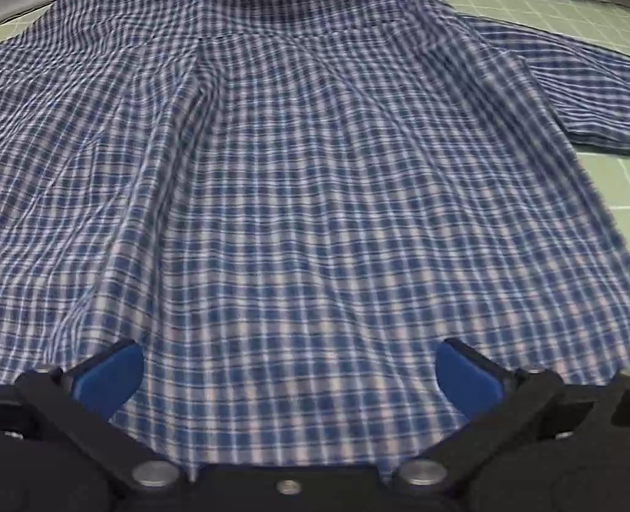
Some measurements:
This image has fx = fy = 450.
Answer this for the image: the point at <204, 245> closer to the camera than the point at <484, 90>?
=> yep
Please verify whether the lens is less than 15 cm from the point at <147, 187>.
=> nope
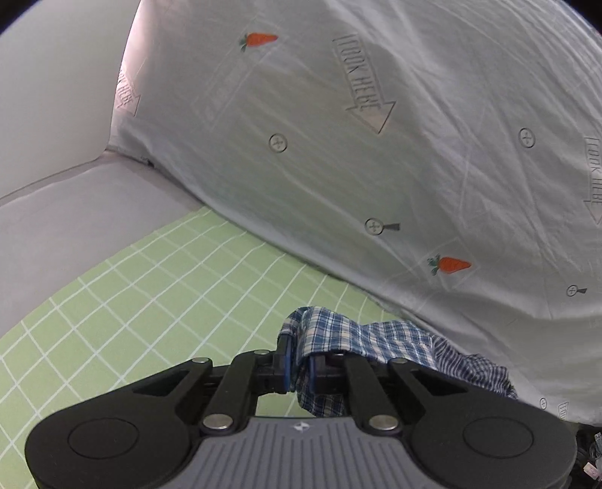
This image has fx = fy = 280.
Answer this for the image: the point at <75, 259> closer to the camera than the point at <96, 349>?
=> nope
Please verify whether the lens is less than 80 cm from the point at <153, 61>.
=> yep
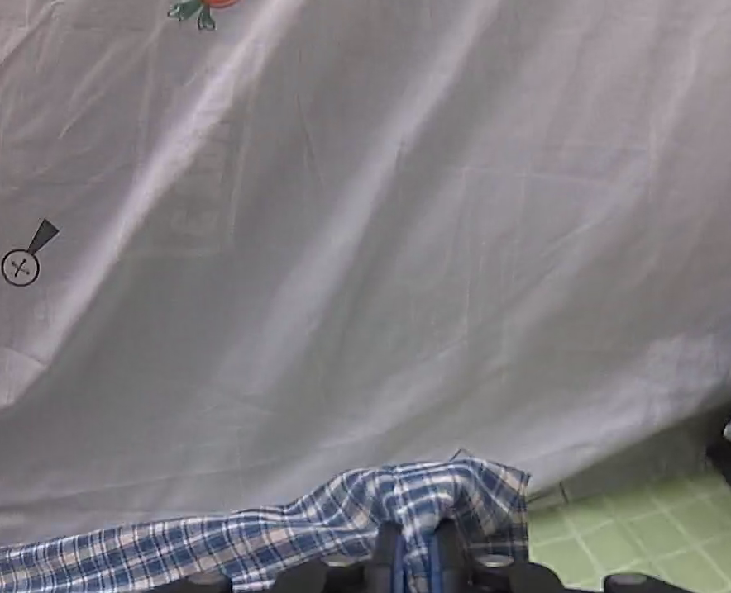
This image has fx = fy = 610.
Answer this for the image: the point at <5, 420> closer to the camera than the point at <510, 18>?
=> nope
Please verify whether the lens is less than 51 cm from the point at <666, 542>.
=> yep
